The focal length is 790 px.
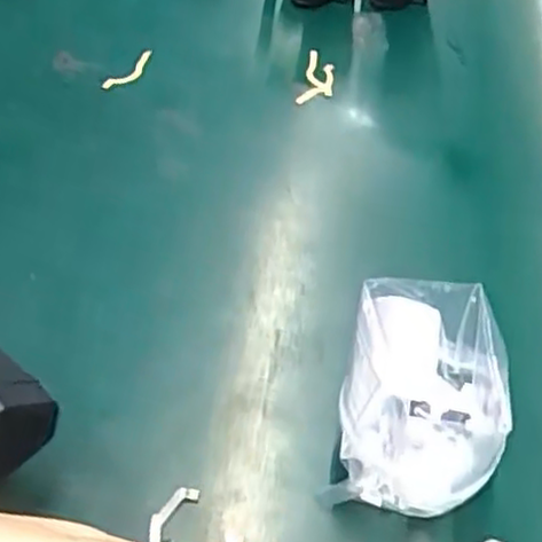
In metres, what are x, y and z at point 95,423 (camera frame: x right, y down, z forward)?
(-0.065, 0.056, 0.295)

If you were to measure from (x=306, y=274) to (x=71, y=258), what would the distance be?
0.105m

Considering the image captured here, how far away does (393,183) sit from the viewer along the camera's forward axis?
1.291 feet

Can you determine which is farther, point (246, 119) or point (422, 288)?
point (246, 119)

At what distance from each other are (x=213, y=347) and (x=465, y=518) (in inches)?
4.43

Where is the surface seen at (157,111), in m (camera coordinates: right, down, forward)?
(-0.059, -0.083, 0.407)

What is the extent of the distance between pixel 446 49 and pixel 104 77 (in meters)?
0.195

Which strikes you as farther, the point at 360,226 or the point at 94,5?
the point at 94,5

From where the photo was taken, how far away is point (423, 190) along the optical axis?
38.9 cm

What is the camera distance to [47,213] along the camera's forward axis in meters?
0.364

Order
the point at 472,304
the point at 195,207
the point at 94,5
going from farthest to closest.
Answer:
the point at 94,5, the point at 195,207, the point at 472,304

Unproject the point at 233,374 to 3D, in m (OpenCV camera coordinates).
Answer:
(-0.015, 0.040, 0.318)

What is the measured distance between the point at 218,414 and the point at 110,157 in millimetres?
148

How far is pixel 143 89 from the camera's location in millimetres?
417

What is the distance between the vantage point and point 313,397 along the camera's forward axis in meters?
0.317

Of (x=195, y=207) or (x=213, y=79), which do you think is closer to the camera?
(x=195, y=207)

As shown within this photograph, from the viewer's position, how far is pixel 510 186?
14.93 inches

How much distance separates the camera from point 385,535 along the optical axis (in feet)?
0.951

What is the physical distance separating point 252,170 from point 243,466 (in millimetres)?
151

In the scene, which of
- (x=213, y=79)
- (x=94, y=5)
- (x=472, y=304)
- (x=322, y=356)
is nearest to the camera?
(x=472, y=304)

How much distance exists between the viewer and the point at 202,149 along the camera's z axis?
39.2 centimetres

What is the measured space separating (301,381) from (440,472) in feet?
0.204

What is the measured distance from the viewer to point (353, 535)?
0.950 feet
